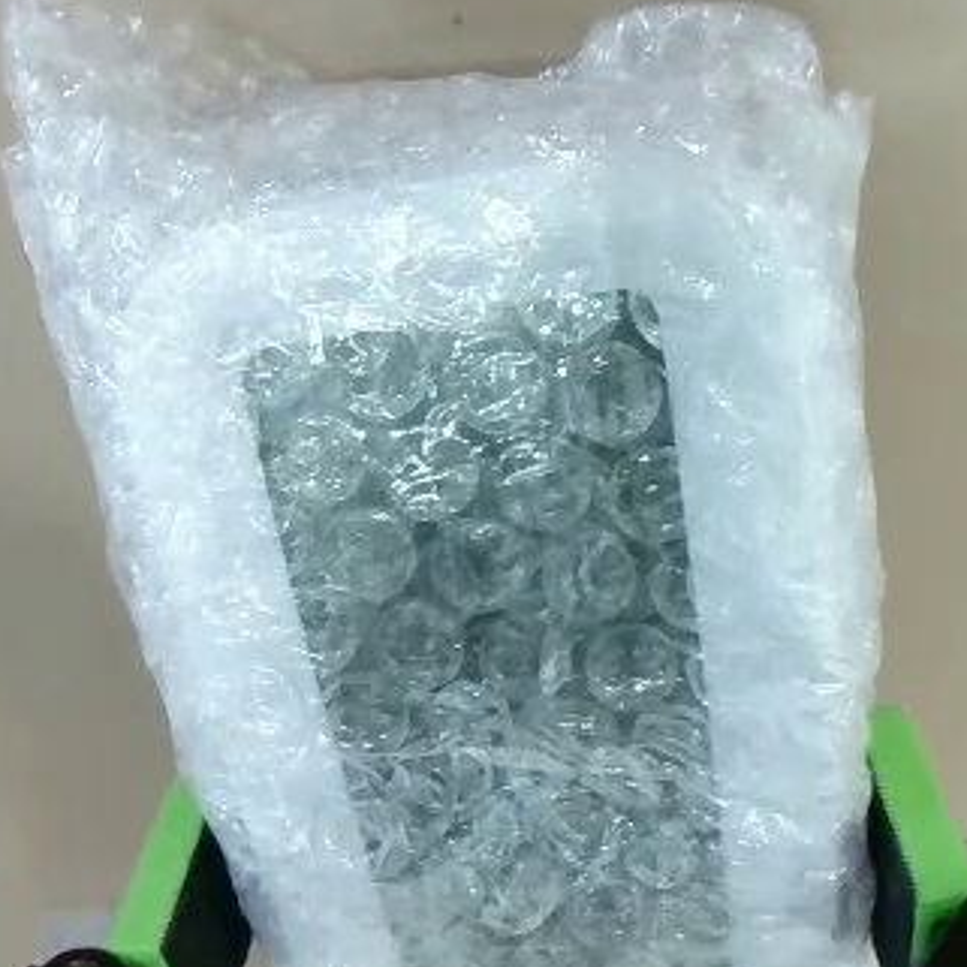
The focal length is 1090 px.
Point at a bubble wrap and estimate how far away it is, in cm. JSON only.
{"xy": [465, 375], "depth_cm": 10.1}
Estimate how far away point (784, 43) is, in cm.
11.5
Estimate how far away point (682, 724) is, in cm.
11.1
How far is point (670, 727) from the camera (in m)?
0.111
